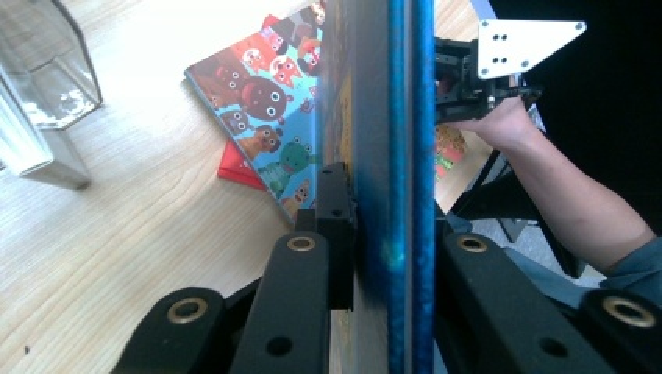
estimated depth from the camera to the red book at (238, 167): 32.3 cm
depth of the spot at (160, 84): 30.3 cm
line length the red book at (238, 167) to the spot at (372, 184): 26.5 cm
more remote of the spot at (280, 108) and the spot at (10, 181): the spot at (280, 108)
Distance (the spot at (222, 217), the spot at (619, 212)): 46.7 cm
